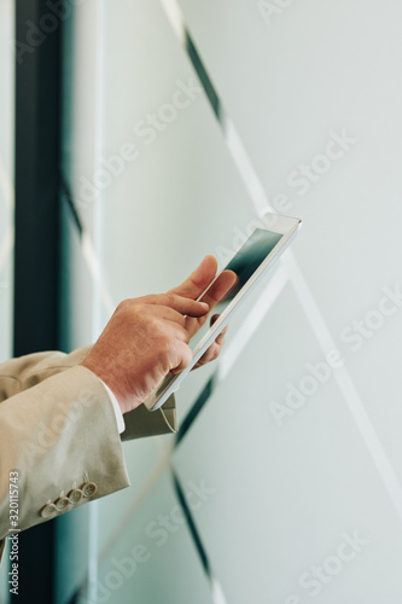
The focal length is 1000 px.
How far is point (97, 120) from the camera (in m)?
1.418
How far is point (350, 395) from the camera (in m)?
1.145
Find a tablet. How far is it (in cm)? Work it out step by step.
Pixel: (246, 282)
Opposite edges: (152, 410), (285, 216)
Size in the image = √((285 - 152)² + (410 - 216)²) = 235 px
Actual size ≈ 23.0 cm
Depth = focal length · actual size / size in the image = 1000 · 23.0 / 235 = 97.9 cm
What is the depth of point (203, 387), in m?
1.306
